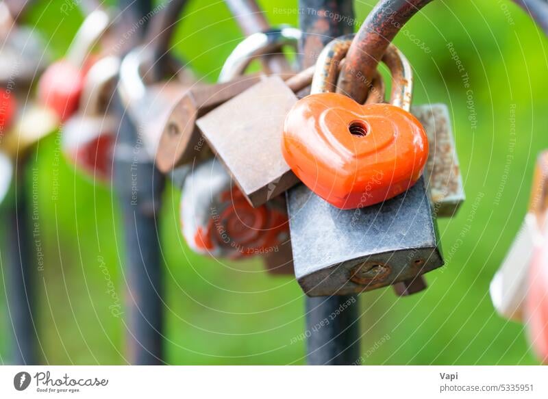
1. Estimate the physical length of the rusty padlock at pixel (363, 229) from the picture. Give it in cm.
8.5 centimetres.
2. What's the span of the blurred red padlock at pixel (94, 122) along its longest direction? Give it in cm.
6.7 centimetres.
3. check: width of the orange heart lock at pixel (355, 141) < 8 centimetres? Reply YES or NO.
YES.
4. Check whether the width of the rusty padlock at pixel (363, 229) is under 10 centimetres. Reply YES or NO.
YES.
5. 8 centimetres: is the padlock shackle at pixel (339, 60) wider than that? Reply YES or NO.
NO.
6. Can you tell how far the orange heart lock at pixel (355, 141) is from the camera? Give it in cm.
37.3 centimetres.
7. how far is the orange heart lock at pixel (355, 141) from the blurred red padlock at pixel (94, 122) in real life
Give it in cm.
31.8 centimetres.
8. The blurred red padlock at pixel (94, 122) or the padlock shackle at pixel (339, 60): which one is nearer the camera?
The padlock shackle.
